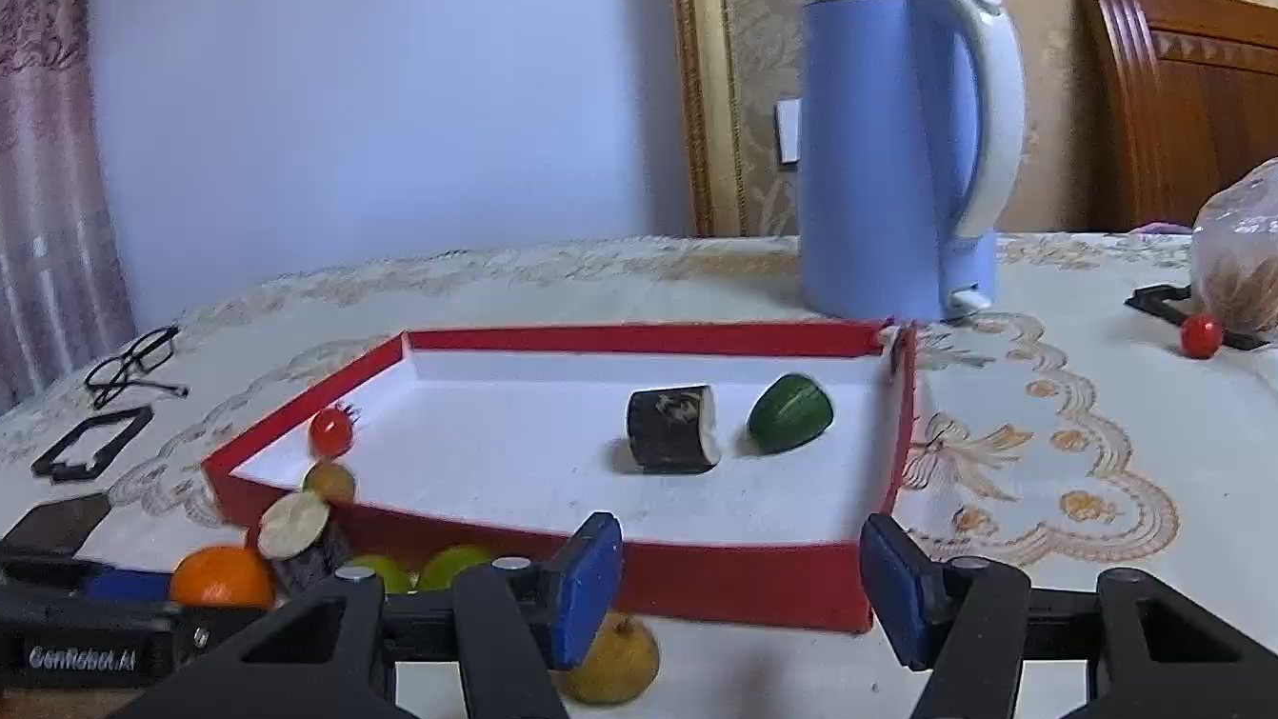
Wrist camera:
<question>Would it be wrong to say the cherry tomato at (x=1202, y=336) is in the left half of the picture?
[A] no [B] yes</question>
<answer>[B] yes</answer>
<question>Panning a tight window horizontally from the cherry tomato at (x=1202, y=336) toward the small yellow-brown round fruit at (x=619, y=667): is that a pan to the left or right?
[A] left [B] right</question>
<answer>[A] left</answer>
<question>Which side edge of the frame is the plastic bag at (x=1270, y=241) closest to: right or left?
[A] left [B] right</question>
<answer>[B] right</answer>
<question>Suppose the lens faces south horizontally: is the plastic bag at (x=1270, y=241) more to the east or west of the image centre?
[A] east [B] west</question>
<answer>[B] west</answer>
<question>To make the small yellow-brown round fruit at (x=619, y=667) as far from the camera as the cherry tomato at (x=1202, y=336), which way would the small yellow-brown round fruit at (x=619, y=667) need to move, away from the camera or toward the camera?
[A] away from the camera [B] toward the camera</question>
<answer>[A] away from the camera</answer>
